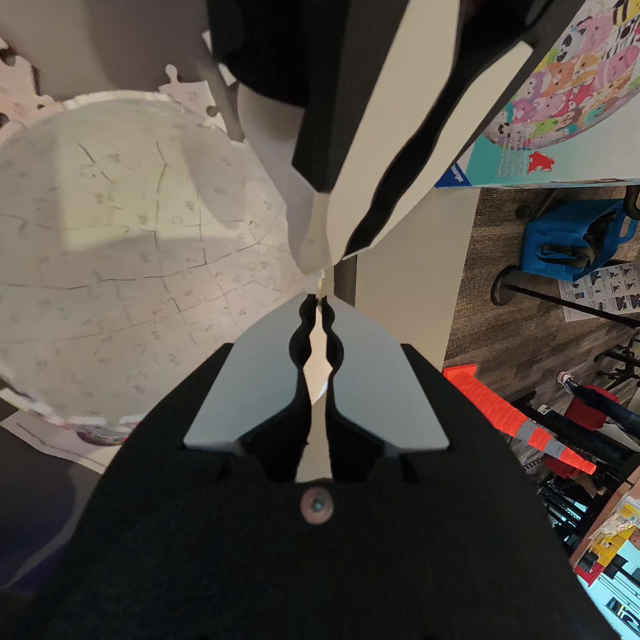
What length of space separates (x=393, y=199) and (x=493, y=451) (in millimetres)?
89

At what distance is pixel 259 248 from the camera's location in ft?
0.56

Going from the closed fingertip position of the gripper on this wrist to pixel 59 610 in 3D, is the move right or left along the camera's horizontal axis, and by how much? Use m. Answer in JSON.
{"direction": "left", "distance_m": 0.039}

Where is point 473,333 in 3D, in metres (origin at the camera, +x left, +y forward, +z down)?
(-0.934, 1.637, 0.084)

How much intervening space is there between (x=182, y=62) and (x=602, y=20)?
23.0cm

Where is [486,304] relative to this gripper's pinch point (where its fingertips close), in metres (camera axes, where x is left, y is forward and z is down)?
(-0.980, 1.439, -0.079)

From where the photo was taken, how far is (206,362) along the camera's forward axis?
0.281 ft

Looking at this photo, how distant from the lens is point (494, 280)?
1536 millimetres

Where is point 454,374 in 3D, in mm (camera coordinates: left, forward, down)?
(-819, 1636, 334)

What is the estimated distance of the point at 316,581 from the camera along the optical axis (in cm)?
4.1

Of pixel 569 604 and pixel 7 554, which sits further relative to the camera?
pixel 7 554

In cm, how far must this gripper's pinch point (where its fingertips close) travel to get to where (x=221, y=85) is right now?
14.0

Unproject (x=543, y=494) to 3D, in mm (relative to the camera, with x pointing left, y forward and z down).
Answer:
(-3171, 3816, 2485)

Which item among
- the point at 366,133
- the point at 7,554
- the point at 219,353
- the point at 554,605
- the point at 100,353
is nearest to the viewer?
the point at 554,605

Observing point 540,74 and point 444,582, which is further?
point 540,74

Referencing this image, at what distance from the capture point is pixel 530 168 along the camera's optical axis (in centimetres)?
18.8

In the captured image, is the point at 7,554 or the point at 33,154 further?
the point at 7,554

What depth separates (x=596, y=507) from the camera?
1.78 m

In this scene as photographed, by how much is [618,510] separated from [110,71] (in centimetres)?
274.2

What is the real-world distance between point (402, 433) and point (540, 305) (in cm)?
241.5

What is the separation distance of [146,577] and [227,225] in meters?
0.16

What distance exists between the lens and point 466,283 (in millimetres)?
1423

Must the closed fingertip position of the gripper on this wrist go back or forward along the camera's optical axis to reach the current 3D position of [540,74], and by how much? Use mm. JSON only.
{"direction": "forward", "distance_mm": 30}

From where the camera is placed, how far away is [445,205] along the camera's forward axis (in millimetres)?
273

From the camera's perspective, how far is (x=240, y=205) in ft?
0.51

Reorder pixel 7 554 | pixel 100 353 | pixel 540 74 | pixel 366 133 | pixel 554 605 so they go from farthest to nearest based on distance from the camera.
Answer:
pixel 7 554 > pixel 540 74 > pixel 100 353 > pixel 366 133 > pixel 554 605

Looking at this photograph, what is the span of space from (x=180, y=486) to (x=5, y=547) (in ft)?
0.90
